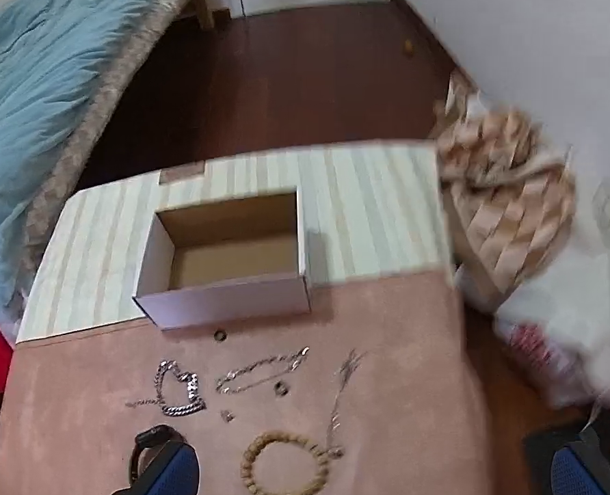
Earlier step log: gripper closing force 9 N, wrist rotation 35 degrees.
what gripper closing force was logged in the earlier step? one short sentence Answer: The logged gripper closing force was 9 N.
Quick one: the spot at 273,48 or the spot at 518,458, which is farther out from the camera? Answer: The spot at 273,48
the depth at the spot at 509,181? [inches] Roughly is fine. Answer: 33 inches
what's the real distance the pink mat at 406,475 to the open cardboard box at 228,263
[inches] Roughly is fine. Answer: 12 inches
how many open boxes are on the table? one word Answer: One
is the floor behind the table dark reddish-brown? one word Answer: Yes
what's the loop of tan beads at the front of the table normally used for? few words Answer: worn on the wrist as jewelry
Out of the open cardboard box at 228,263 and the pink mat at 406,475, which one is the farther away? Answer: The open cardboard box
